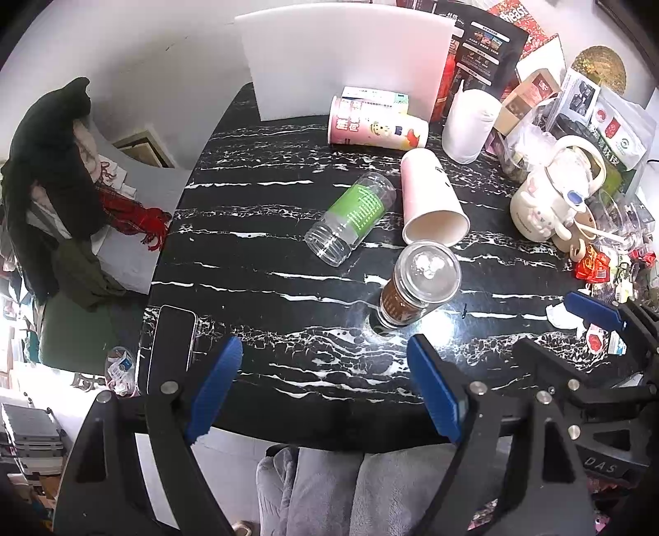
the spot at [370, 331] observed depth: 30 cm
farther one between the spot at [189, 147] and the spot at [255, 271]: the spot at [189, 147]
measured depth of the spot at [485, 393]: 7 cm
